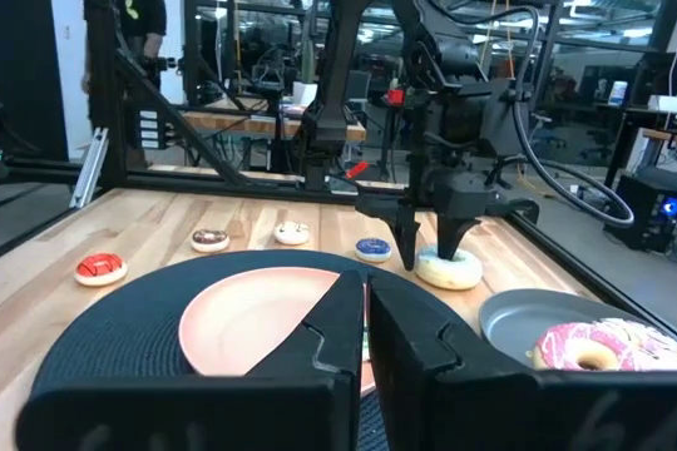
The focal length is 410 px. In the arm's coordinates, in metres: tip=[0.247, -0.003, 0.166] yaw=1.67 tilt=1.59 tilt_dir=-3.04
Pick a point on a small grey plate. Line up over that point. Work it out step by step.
Small grey plate: at (510, 318)
Going straight down, the gripper lands: below the image
Gap right in the image ≈ 0.189 m
Gap up in the image ≈ 0.285 m
Image right, in the arm's axes = (cos(yaw), sin(yaw)) = (cos(1.67), sin(1.67)) = (-0.099, 0.995)
Image up, in the arm's axes = (-sin(yaw), cos(yaw)) = (-0.995, -0.099)
Move = gap right · image right + gap up · image up = 0.189 · (-0.099, 0.995) + 0.285 · (-0.995, -0.099) = (-0.302, 0.160) m
Target = tip + move = (0.247, -0.003) + (-0.302, 0.160) = (-0.055, 0.157) m
Distance to move = √((-0.302)² + 0.160²) = 0.342 m
Lined up before the move (within 0.02 m)? 0.342 ≥ 0.02, so no
